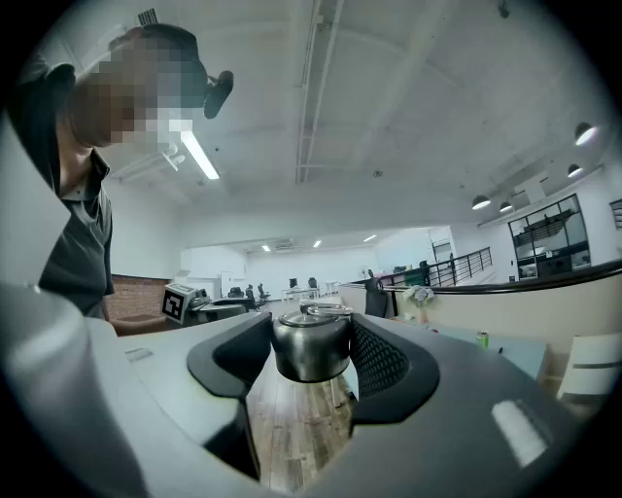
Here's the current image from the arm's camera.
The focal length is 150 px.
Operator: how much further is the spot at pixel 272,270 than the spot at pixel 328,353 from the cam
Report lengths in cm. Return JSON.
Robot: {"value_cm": 554}
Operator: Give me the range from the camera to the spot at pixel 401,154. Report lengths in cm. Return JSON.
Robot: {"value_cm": 263}
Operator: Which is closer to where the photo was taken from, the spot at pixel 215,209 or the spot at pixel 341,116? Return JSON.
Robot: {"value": "spot at pixel 341,116"}
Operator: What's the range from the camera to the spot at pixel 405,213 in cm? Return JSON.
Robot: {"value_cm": 335}
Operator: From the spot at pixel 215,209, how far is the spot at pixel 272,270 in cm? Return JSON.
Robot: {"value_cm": 338}
